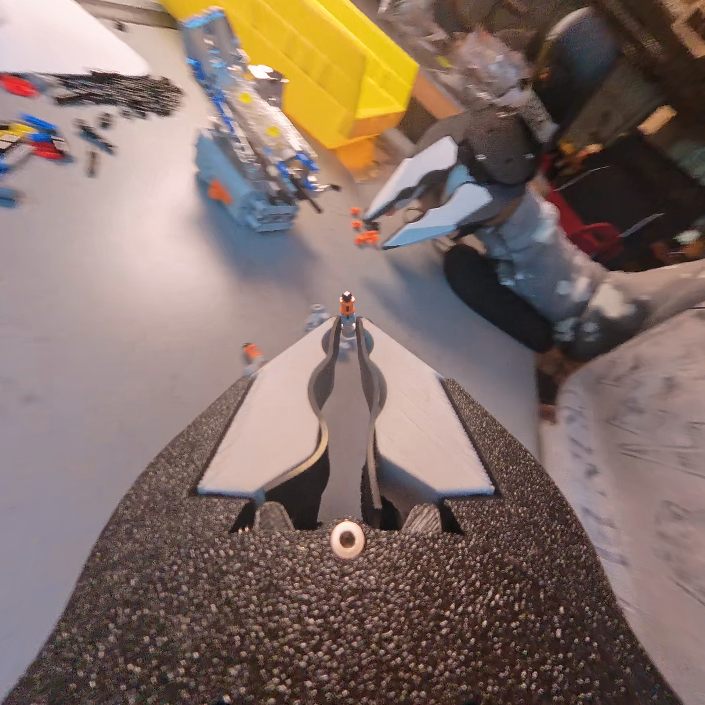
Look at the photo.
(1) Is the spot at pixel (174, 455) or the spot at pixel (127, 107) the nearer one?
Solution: The spot at pixel (174, 455), it seems.
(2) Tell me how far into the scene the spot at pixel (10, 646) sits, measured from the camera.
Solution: Looks like 0.093 metres.
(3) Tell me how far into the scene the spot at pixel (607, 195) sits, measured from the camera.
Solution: It's 1.116 metres away.
